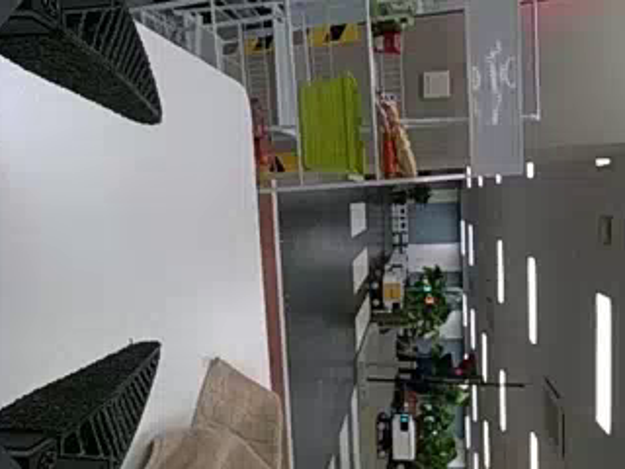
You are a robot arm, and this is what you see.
closer one? the spot at x=393, y=63 / the spot at x=180, y=30 the spot at x=180, y=30
please estimate depth for the spot at x=165, y=360
Say it as you would aloud. forty-two centimetres
What's the distance to the spot at x=266, y=71 from the camera position? Say it as you would aloud. two hundred seven centimetres
Tell me which of the spot at x=436, y=423 and the spot at x=549, y=239 sits nearer to the lens. the spot at x=549, y=239
how far away is the spot at x=426, y=147 from the camera in this shot
Say it as you would aloud. two hundred seven centimetres
How distant is the spot at x=393, y=63 from the spot at x=426, y=147? Say it as you would aloud. forty-five centimetres
